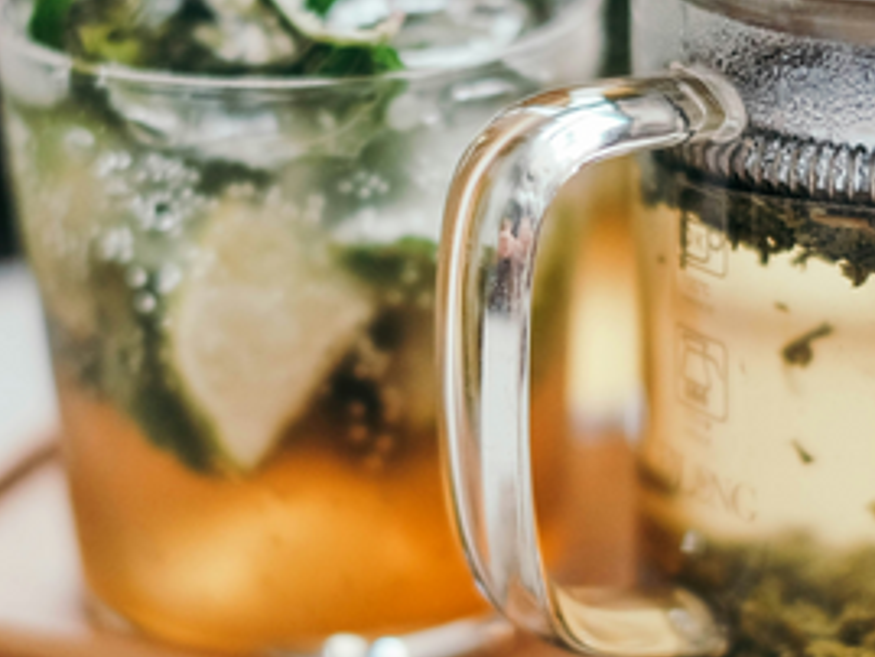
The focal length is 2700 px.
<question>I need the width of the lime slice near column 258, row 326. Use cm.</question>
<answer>~3 cm</answer>
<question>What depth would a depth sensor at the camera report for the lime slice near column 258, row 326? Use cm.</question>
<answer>~40 cm</answer>
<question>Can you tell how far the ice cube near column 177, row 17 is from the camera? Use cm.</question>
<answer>~40 cm</answer>
